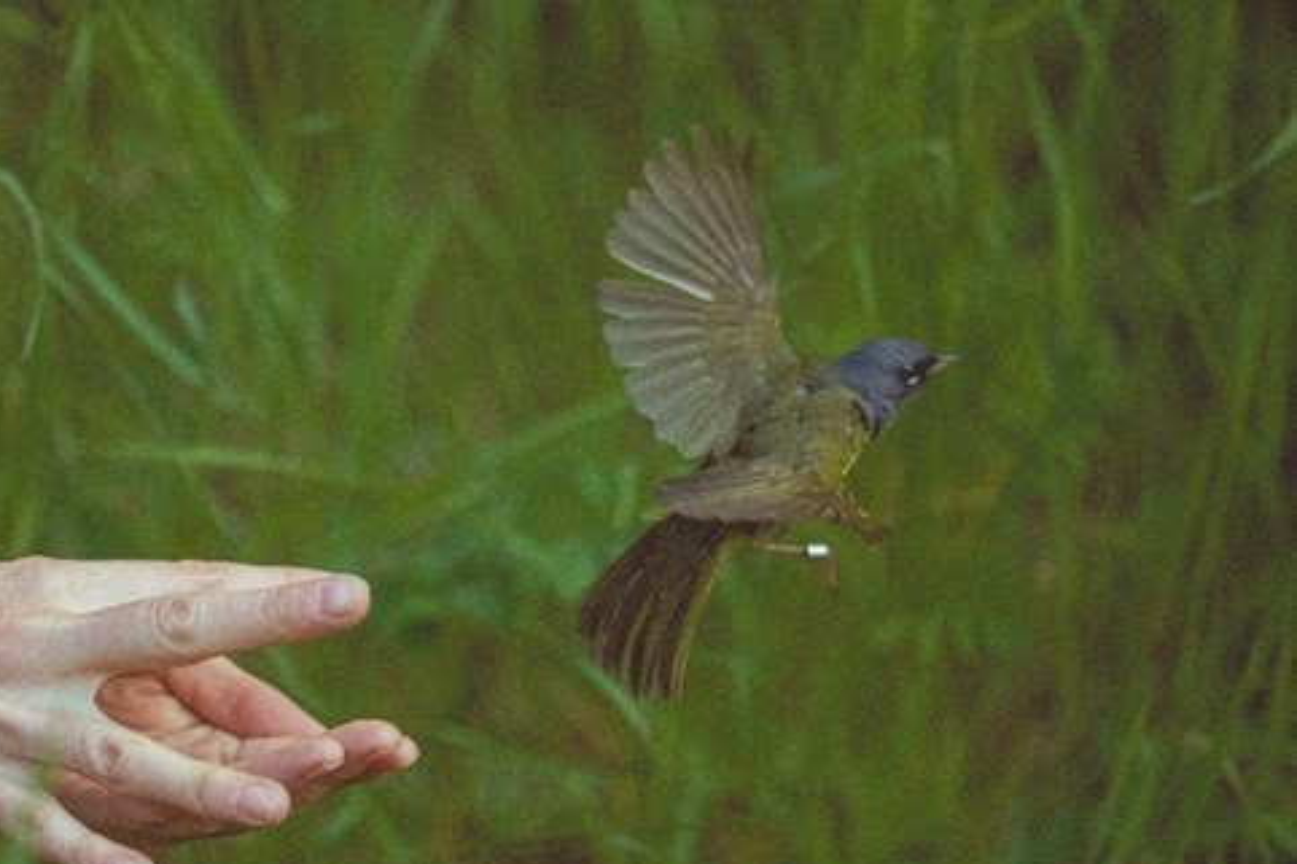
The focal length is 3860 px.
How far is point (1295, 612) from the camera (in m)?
0.984
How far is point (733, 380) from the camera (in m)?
0.741
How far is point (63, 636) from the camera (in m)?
0.848
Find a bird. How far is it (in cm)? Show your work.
Position in the image: (722, 407)
Edges: (674, 698), (744, 154)
Apparent size = √((744 - 674)² + (698 - 154)²) = 548 px
Real size ≈ 10.5 cm
Distance = focal length × real size / apparent size = 3860 × 10.5 / 548 = 74.0 cm
